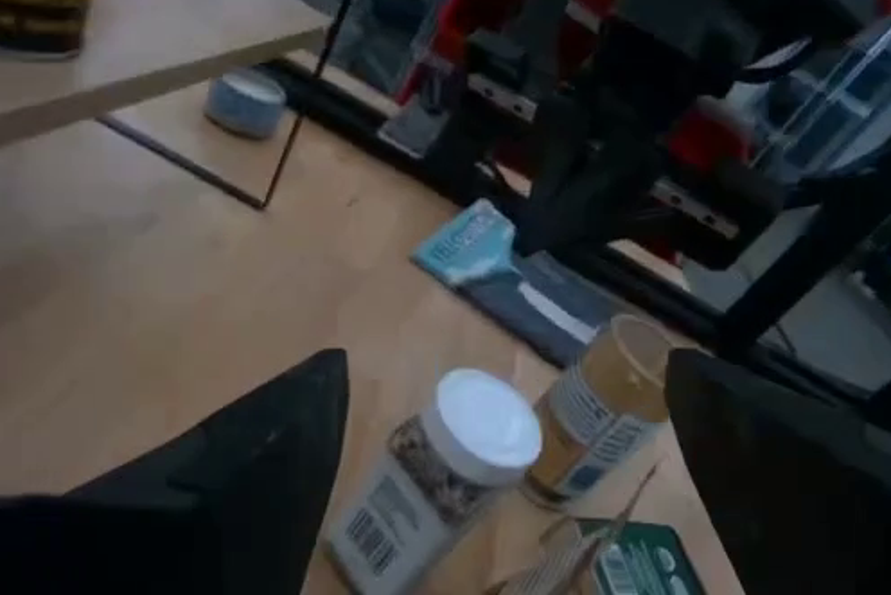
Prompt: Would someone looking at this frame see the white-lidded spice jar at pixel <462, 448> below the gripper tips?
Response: yes

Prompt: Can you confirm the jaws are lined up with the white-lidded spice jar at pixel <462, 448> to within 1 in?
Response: no

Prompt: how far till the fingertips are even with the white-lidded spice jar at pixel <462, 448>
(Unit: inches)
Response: about 2.7 in

